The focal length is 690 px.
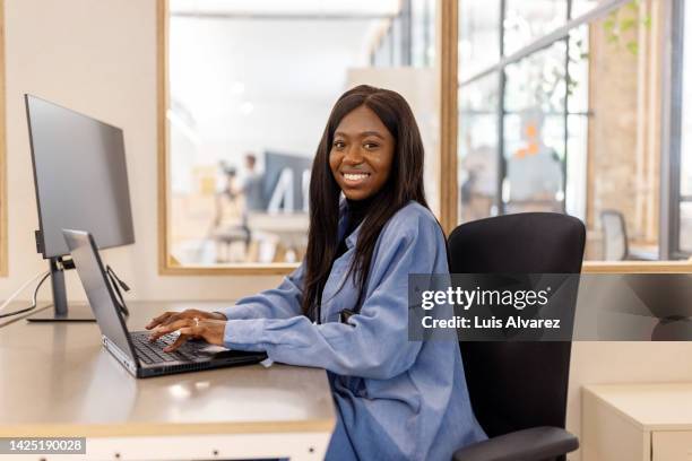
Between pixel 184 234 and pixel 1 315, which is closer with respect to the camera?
pixel 1 315

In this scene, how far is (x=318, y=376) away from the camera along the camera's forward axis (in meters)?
1.21

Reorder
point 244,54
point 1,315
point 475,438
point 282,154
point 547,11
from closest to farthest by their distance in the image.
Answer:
point 475,438, point 1,315, point 547,11, point 244,54, point 282,154

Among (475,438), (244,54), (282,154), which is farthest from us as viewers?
(282,154)

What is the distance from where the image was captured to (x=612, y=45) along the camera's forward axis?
7227 mm

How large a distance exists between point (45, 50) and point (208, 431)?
5.76 feet

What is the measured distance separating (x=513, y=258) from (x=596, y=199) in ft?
19.6

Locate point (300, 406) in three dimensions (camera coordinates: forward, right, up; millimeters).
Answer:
(1037, -69, -265)

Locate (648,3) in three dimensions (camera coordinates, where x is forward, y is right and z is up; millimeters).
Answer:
(6547, 2873, 2154)

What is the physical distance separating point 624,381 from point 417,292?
1426mm

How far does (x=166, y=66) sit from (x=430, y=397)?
1504 millimetres

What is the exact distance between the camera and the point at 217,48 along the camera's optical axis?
875 cm

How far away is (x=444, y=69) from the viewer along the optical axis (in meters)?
2.36

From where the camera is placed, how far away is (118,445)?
96 cm

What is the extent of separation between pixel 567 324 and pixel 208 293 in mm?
1321

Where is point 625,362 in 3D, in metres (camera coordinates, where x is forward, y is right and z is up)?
(2.42, 0.98, -0.46)

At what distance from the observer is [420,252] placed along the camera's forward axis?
1.36 m

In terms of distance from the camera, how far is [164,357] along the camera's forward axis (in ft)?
4.20

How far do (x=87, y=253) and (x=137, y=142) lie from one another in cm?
121

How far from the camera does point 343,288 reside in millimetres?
1455

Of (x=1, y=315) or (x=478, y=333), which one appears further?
(x=1, y=315)

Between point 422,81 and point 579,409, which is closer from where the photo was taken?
point 579,409

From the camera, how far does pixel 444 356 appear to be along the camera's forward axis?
1358mm
